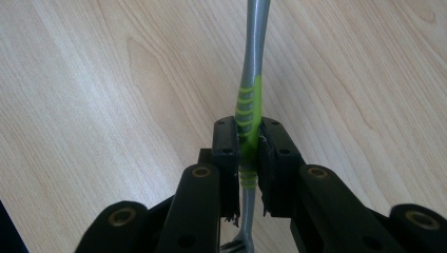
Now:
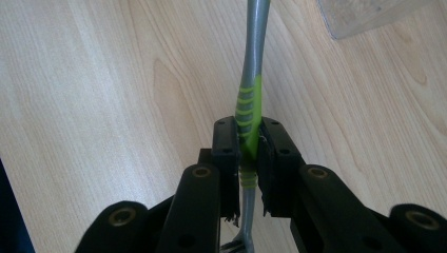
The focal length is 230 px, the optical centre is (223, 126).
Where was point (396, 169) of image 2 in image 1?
[412, 121]
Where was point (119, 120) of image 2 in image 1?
[99, 109]
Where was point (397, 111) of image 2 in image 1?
[405, 56]
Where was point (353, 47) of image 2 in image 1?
out of view
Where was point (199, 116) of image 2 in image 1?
[184, 92]
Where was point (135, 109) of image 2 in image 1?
[114, 94]
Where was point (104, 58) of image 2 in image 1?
[74, 45]
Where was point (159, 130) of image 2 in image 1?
[143, 113]
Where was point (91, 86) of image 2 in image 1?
[64, 77]
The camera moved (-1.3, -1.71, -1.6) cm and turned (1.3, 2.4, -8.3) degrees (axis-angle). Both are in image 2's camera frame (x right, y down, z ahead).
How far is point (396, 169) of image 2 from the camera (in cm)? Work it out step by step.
In image 1: (412, 121)
Lens distortion: small
Corrected for the turn = (412, 121) rotated by (-1.3, -2.4, 8.3) degrees = (395, 152)
Disparity in y = 152 - 169 = -17 px
Pixels from centre = 152 - 126 = 26 px
Depth = (focal length * move down - pixels from centre * move ahead) / disparity = (230 * (-1.71) - 26 * (-1.6)) / (-17) = (-393.3 - (-41.6)) / (-17) = -351.7 / (-17) = 20.7 cm
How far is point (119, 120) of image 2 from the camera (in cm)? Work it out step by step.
In image 1: (99, 109)
Lens distortion: small
Corrected for the turn = (99, 109) rotated by (-1.3, -2.4, 8.3) degrees = (90, 95)
Disparity in x = 90 - 119 = -29 px
Pixels from centre = 90 - 223 = -133 px
Depth = (focal length * move right - pixels from centre * move ahead) / disparity = (230 * (-1.3) - (-133) * (-1.6)) / (-29) = (-299 - 212.8) / (-29) = -511.8 / (-29) = 17.6 cm
